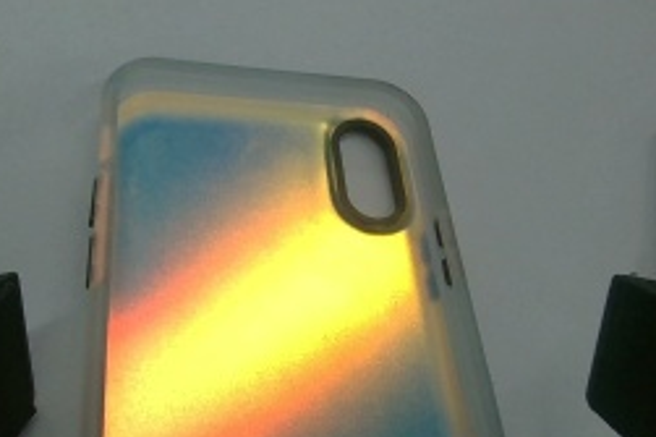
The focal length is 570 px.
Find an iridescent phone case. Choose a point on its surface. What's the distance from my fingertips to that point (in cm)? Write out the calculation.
Where the fingertips would meet: at (299, 295), depth ~ 11.2 cm
Iridescent phone case: at (283, 365), depth ~ 11.1 cm
Forward = object depth - fingertip depth = 11.1 - 11.2 = -0.1 cm
Right of the fingertips ~ -0.3 cm
Down from the fingertips ~ 1.4 cm
Straight-line distance = sqrt(forward**2 + right**2 + down**2) = sqrt((-0.1)**2 + (-0.3)**2 + 1.4**2) = 1.4 cm
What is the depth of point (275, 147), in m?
0.136
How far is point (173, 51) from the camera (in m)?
0.144
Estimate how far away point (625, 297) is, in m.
0.085
